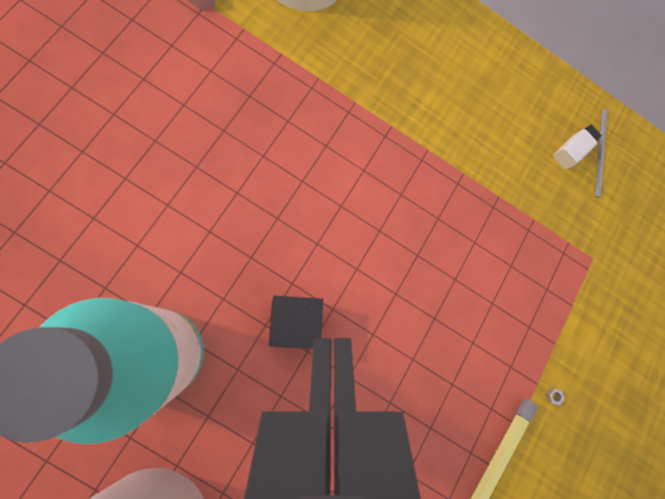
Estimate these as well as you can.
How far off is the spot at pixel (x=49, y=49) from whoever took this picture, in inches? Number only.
11.2
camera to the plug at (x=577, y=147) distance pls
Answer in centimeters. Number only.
32.2
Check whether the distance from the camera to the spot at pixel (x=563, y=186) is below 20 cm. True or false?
False
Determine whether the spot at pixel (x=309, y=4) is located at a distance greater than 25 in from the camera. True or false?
False
